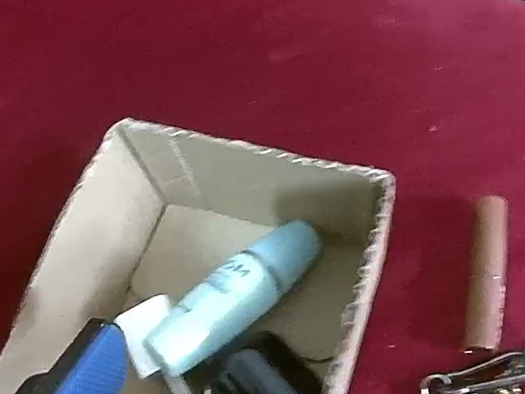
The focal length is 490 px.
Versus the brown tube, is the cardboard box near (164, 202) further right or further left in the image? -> left
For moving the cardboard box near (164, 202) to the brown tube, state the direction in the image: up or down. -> down
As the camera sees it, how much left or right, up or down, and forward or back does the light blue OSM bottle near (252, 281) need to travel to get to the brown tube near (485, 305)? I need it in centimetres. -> 9.7 right, then 1.4 down, then 1.1 forward
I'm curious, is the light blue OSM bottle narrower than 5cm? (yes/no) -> yes
